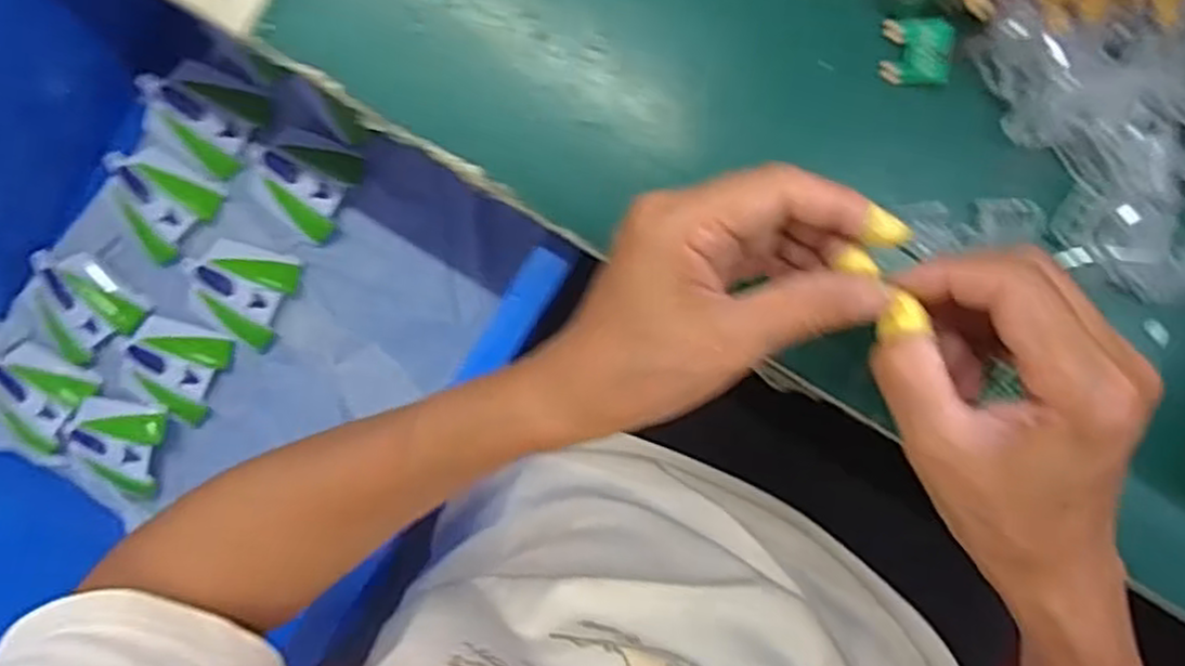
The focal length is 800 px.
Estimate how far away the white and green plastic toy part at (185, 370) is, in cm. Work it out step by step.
Edge pixels: (124, 342), (215, 384)
Real span ~ 9.7 cm
Apparent span = sqrt((215 - 124)**2 + (384 - 342)**2) = 100 px
Distance = focal length * real span / apparent span = 800 * 9.7 / 100 = 77.6 cm
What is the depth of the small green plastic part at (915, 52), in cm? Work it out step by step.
Edge pixels: (882, 35), (956, 35)
Real span ~ 3.4 cm
Apparent span = 956 - 882 = 74 px
Distance = focal length * real span / apparent span = 800 * 3.4 / 74 = 36.8 cm
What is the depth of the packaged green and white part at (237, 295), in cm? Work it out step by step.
Edge pixels: (187, 265), (283, 308)
Real span ~ 10.1 cm
Apparent span = sqrt((283 - 187)**2 + (308 - 265)**2) = 105 px
Distance = focal length * real span / apparent span = 800 * 10.1 / 105 = 77.0 cm
